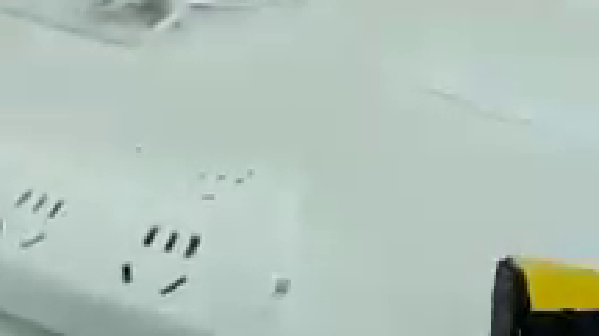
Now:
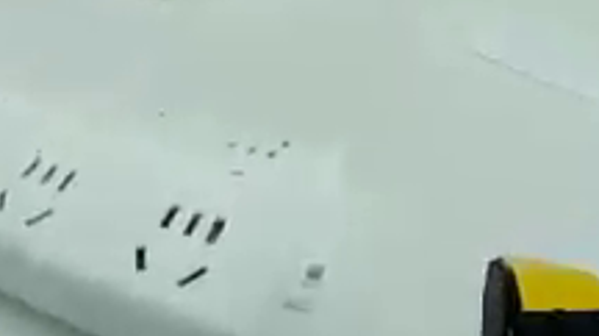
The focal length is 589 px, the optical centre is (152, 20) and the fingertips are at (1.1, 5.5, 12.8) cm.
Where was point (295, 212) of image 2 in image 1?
[263, 230]
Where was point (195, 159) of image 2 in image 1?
[169, 187]
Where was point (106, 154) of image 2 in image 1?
[89, 185]
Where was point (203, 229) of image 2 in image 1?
[181, 245]
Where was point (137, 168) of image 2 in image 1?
[118, 196]
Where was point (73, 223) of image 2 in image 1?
[63, 245]
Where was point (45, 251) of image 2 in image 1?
[38, 270]
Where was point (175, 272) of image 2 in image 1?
[158, 283]
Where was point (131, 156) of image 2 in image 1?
[111, 187]
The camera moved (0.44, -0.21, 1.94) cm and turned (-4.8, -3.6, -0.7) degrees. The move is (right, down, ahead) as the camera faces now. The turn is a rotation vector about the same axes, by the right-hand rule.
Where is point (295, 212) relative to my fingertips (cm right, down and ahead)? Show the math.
Same point in image 1: (263, 230)
Lens distortion: large, but it mostly cancels out here
Without the rotation = (263, 230) rotated by (4.8, 3.6, 0.7) degrees = (296, 180)
Shift in y = 180 − 212 = -32 px
Pixels from centre = 180 − 20 = 160 px
Depth = (focal length × move down − pixels from centre × move ahead) ÷ shift = (589 × (-0.21) − 160 × 1.94) ÷ (-32) = (-123.69 − 310.4) ÷ (-32) = -434.09 ÷ (-32) = 13.6 cm
Right of the camera ≈ 3.5 cm
Down from the camera ≈ 4.7 cm
From the fingertips = (right, down, depth) − fingertips = (3.5, 4.7, 13.6) − (1.1, 5.5, 12.8) = (2.4, -0.8, 0.8) cm
Between the fingers? maybe
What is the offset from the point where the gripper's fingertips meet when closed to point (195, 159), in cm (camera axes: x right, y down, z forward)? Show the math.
Same point in image 1: (169, 187)
Lens distortion: too large to triangulate
Depth by eye ≈ 16.8 cm
Right of the camera = (x − centre x) × depth ÷ focal length = (195 − 152) × 16.8 ÷ 589 = 1.2 cm
Down from the camera = (y − centre y) × depth ÷ focal length = (159 − 20) × 16.8 ÷ 589 = 4.0 cm
From the fingertips = (right, down, depth) − fingertips = (1.2, 4.0, 16.8) − (1.1, 5.5, 12.8) = (0.1, -1.5, 4.0) cm
Between the fingers? no
